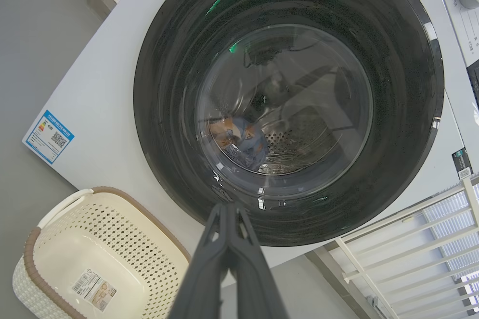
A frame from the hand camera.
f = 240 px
Q1. 100 millimetres of clearance, enough for the blue sticker located at (50, 137)?
A1. Yes

Q2. For this image, determine the depth of the blue sticker located at (50, 137). Reply in plain English.
A2. I'd say 458 millimetres.

Q3. What is the distance between the camera and the basket located at (103, 262)? Reply in plain English.
A3. The camera is 488 millimetres from the basket located at (103, 262).

